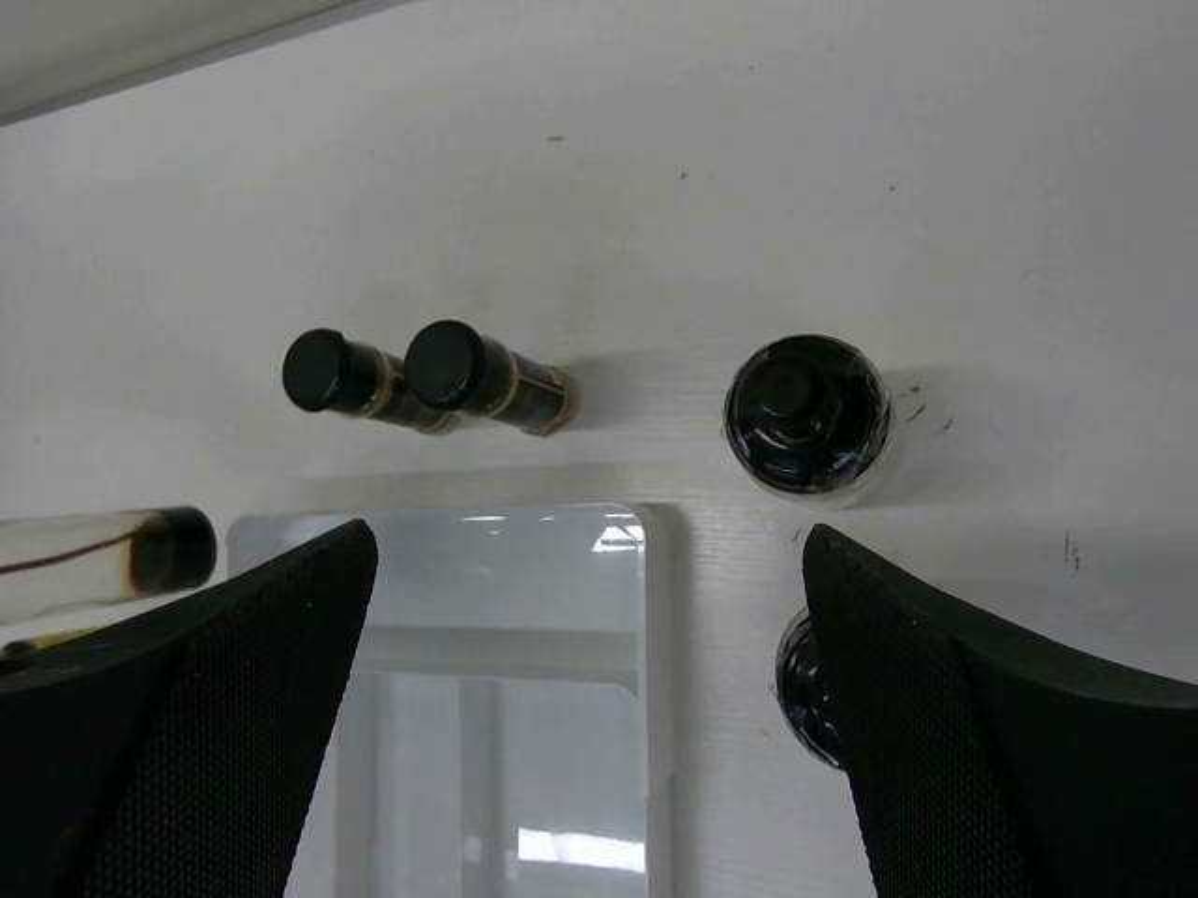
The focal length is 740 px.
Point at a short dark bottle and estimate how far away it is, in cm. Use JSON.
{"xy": [809, 412], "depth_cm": 22.5}
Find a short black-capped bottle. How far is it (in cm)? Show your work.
Pixel: (459, 369)
Edge pixels: (474, 414), (506, 349)
Apparent size = √((506 - 474)² + (414 - 349)²) = 72 px
Physical size ≈ 3.4 cm
Distance from the camera = focal length · physical size / apparent size = 740 · 3.4 / 72 = 34.9 cm
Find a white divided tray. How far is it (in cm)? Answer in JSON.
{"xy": [500, 756], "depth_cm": 40.0}
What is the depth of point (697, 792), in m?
0.364
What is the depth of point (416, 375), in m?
0.327
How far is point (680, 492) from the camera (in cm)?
38.5
